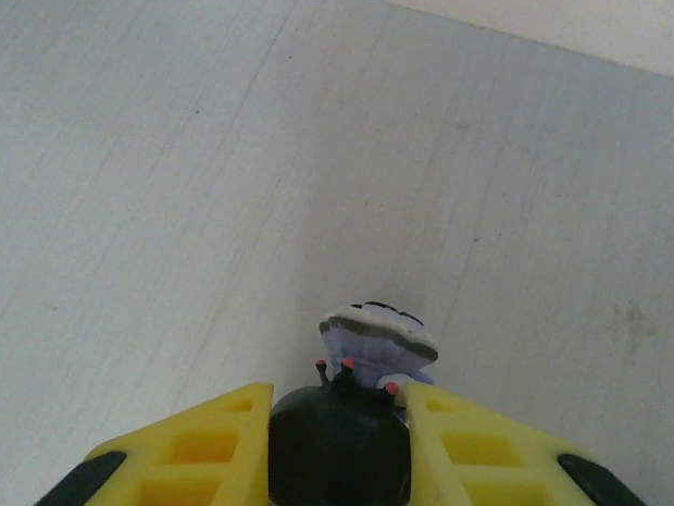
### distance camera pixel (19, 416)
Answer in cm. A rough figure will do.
12 cm

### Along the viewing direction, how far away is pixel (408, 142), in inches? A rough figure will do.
6 in

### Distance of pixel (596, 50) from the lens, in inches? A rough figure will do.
6 in

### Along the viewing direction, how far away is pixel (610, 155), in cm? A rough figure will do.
14 cm

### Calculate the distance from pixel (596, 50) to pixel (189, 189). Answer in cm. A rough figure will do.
15 cm

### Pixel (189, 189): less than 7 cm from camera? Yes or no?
no

